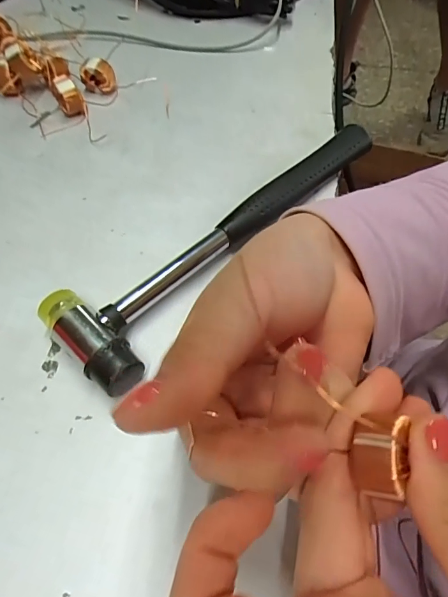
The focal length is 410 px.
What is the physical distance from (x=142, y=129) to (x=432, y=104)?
1.35 m

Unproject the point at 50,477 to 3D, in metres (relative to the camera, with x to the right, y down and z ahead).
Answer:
(-0.078, 0.080, 0.184)

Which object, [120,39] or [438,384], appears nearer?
[438,384]

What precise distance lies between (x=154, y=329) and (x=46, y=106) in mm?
217

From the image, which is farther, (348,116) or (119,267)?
(348,116)

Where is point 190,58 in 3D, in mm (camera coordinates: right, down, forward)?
(-29, -204, 351)

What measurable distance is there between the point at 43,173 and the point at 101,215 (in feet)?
0.20

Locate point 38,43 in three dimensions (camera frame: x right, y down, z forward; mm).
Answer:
(-158, -217, 350)

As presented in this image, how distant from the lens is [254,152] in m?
0.29

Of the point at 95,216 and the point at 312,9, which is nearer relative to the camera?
the point at 95,216

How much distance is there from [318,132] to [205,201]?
112 millimetres

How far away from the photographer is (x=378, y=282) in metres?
0.17

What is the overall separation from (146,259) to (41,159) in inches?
4.86

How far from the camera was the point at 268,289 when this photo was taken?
13.2 cm

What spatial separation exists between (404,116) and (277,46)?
1.29m

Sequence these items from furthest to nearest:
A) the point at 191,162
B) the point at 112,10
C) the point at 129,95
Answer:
the point at 112,10 > the point at 129,95 > the point at 191,162

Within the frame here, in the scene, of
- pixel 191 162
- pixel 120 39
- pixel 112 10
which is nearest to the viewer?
pixel 191 162

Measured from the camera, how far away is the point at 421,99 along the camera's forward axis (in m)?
1.49

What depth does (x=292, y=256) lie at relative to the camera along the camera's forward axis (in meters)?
0.14

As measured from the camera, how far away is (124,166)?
0.29m

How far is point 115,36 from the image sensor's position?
1.189 ft

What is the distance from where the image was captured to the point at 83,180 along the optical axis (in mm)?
278

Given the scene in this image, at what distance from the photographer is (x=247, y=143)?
0.30m
